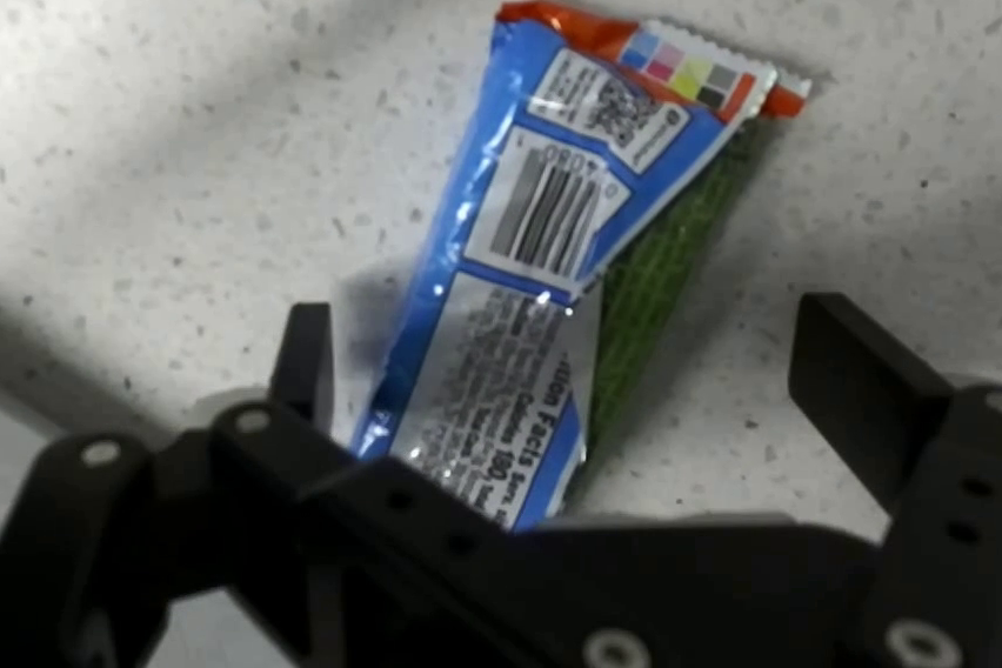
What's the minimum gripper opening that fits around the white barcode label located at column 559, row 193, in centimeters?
1.9 centimeters
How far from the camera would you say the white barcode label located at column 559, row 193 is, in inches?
5.5 inches
